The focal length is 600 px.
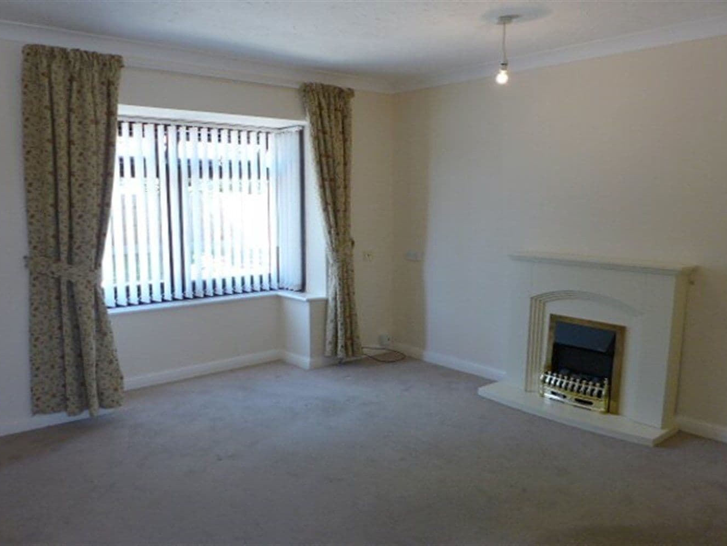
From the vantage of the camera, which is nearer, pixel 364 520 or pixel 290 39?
pixel 364 520

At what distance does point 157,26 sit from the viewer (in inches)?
156

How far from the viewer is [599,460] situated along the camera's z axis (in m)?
3.65

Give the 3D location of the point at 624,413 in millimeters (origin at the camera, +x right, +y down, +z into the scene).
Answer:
(1823, 978, 4184)

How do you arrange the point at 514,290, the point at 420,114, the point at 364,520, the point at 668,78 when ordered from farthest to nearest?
the point at 420,114
the point at 514,290
the point at 668,78
the point at 364,520

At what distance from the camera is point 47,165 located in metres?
4.00

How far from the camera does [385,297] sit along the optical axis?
6157 mm

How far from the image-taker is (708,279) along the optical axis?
3.92 m

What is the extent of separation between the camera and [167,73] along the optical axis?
4604mm

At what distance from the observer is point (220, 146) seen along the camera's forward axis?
18.1 ft

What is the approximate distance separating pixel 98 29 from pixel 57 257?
5.06 feet

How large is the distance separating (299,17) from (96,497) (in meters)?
2.98

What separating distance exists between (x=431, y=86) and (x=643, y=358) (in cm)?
304

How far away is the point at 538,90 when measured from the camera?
4.76 metres

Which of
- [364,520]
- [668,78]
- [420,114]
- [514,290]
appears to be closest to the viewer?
[364,520]

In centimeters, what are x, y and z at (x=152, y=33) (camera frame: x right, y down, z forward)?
(-143, -163, 412)

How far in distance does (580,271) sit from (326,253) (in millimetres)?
2287

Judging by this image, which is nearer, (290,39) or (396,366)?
(290,39)

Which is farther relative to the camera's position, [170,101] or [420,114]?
[420,114]

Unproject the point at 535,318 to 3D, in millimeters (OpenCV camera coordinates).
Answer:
(1351, 358, 4717)

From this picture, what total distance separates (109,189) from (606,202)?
11.7ft

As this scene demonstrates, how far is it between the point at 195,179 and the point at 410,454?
10.2 feet

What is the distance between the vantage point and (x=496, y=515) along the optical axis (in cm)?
303
